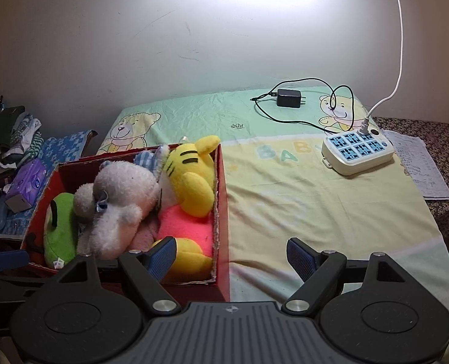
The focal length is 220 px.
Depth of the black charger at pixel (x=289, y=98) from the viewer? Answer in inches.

About 22.2 in.

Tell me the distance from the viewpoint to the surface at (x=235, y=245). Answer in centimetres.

Somewhere near 33.9 cm.

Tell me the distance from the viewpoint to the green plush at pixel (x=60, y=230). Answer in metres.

0.252 m from the camera.

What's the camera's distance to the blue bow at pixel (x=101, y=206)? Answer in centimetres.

21.3 cm or so.

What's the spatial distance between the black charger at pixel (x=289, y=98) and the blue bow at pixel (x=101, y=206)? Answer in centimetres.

Roughly 52.8 cm in a straight line.

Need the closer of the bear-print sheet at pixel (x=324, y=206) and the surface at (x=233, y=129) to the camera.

Pretty sure it's the bear-print sheet at pixel (x=324, y=206).

